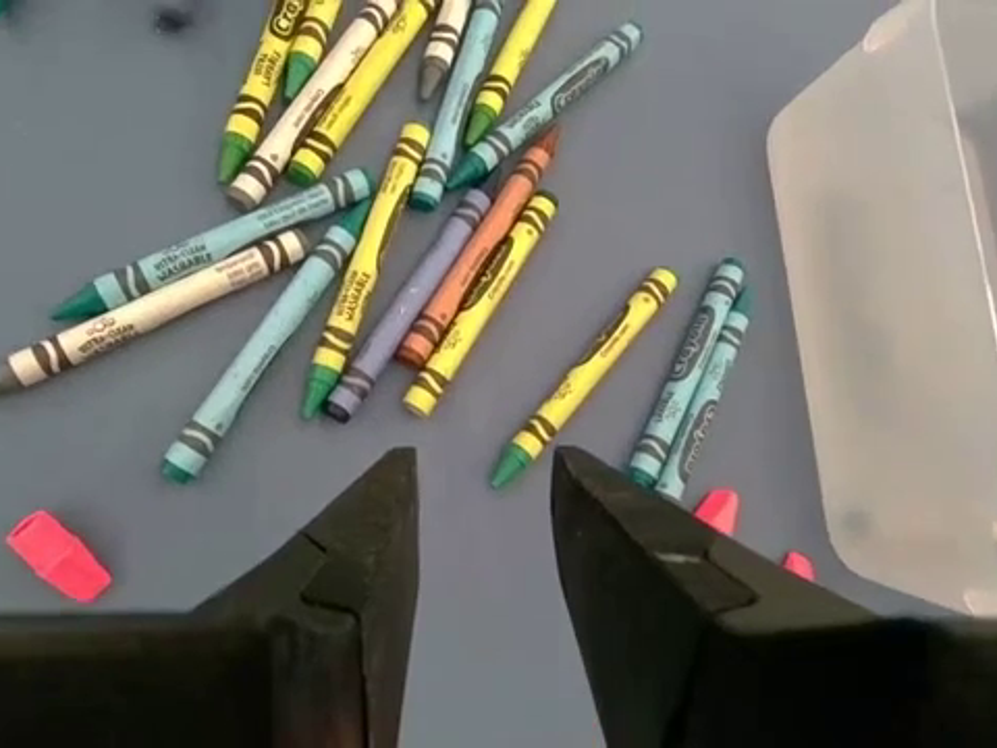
If you faced the camera, which of your ears, right or left, would be nearer to the teal crayon @ (x=187, y=456)?
Options: left | right

right

Ranked by vertical place in the image, with rank 1 nearest the top edge, which of the teal crayon @ (x=187, y=456) or the orange crayon @ (x=422, y=339) has the higher-numbered rank?
Options: the teal crayon | the orange crayon

the teal crayon

Which appears later when sweeping across the photo from right to left, the orange crayon @ (x=422, y=339) or the teal crayon @ (x=187, y=456)?
Options: the teal crayon | the orange crayon

the teal crayon

